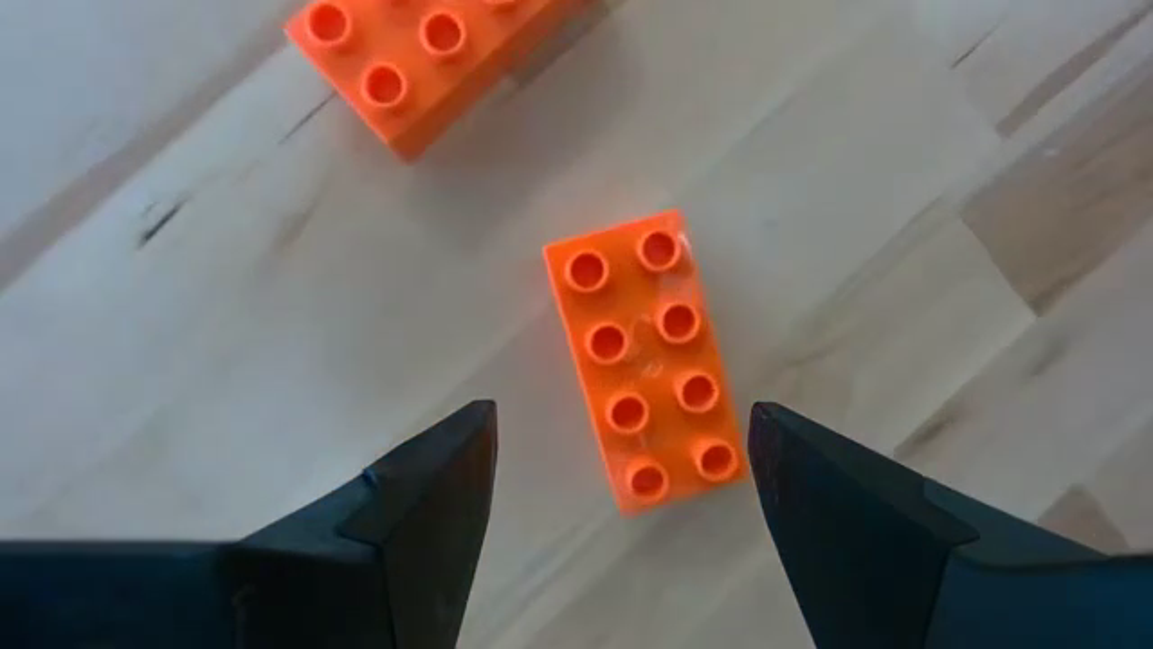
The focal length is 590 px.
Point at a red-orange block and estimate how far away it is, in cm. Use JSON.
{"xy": [622, 269], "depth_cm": 12.6}
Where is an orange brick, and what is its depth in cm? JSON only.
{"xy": [409, 54], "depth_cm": 12.0}
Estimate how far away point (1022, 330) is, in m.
0.16
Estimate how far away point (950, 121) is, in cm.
15.0
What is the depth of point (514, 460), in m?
0.15
